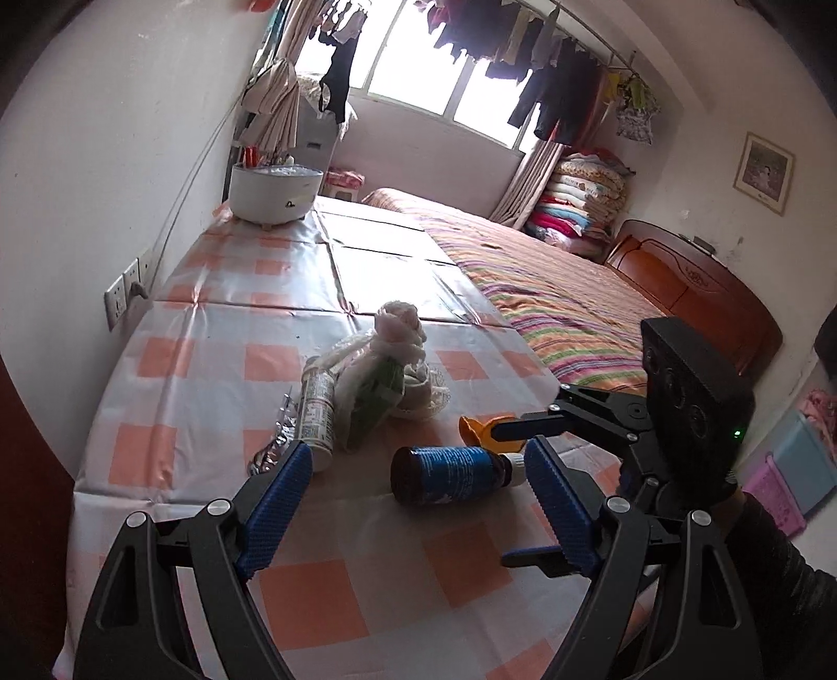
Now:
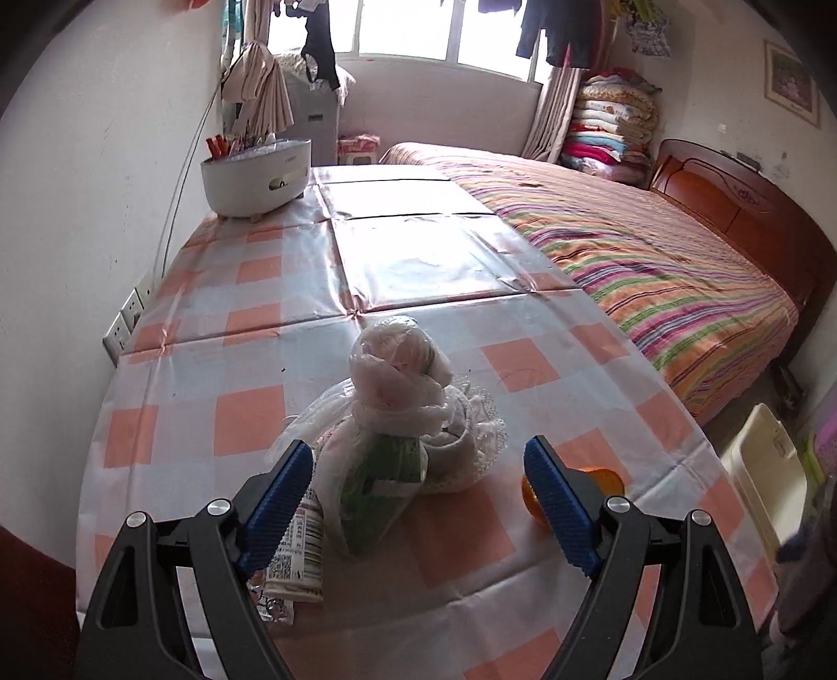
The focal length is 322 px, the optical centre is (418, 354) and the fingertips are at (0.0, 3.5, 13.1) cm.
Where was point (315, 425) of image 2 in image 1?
[338, 355]
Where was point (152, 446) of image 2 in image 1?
[189, 366]
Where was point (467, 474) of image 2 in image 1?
[423, 410]
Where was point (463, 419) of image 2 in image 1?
[425, 374]
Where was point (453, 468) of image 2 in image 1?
[414, 404]
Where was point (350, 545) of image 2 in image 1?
[350, 435]
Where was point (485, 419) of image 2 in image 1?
[436, 385]
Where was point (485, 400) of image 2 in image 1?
[437, 374]
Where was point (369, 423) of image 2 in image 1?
[381, 349]
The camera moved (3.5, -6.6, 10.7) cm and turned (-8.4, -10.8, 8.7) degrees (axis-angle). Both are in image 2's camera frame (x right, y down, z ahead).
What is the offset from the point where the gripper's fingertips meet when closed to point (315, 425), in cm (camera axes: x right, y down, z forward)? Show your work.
Same point in image 1: (338, 355)
Lens distortion: small
Corrected for the turn = (338, 355) rotated by (8.4, 10.8, -8.7) degrees = (397, 316)
Disparity in y = 316 - 425 = -109 px
Pixels from centre = 316 - 354 = -38 px
Depth = (focal length * move down - pixels from centre * move ahead) / disparity = (322 * (-6.6) - (-38) * 10.7) / (-109) = (-2125.2 - (-406.6)) / (-109) = -1718.6 / (-109) = 15.8 cm
Right of the camera: about -5.3 cm
Down from the camera: about 3.6 cm
From the fingertips = (right, down, depth) - fingertips = (-5.3, 3.6, 15.8) - (0.0, 3.5, 13.1) = (-5.3, 0.1, 2.7) cm
Between the fingers? no
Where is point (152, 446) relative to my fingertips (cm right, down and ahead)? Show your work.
Same point in image 1: (189, 366)
Lens distortion: too large to triangulate
Depth by eye: about 16.9 cm
Right of the camera: about -19.6 cm
Down from the camera: about 6.7 cm
From the fingertips = (right, down, depth) - fingertips = (-19.6, 6.7, 16.9) - (0.0, 3.5, 13.1) = (-19.6, 3.2, 3.8) cm
Between the fingers? no
